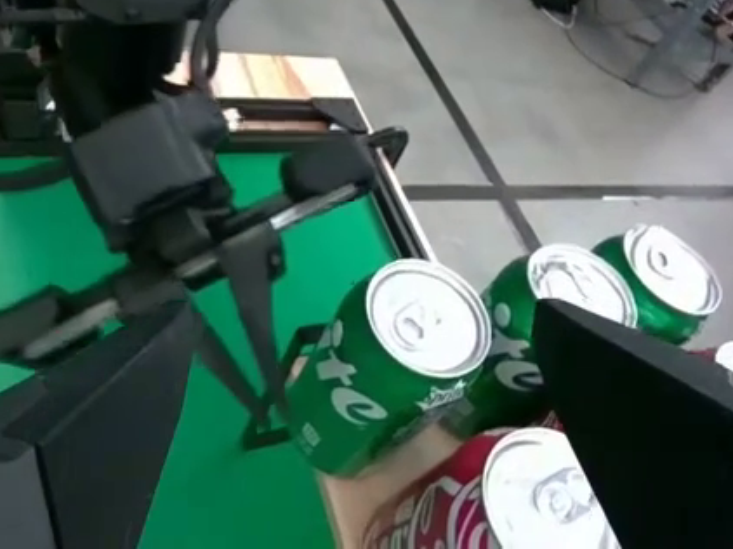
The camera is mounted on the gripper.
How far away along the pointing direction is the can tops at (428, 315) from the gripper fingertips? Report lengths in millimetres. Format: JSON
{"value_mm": 110}
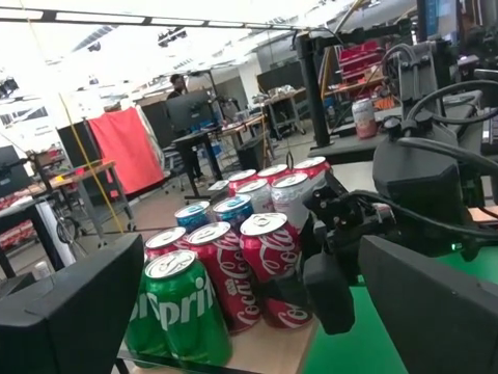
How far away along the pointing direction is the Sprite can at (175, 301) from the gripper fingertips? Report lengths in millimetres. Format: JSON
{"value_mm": 170}
